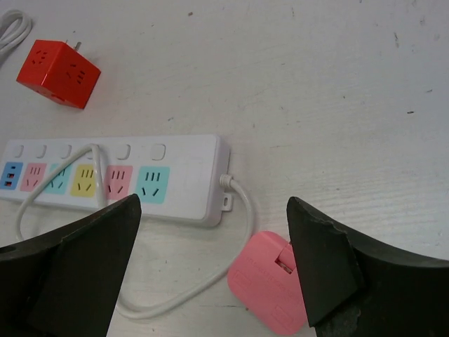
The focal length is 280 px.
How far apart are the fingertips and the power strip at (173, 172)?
About 10.3 cm
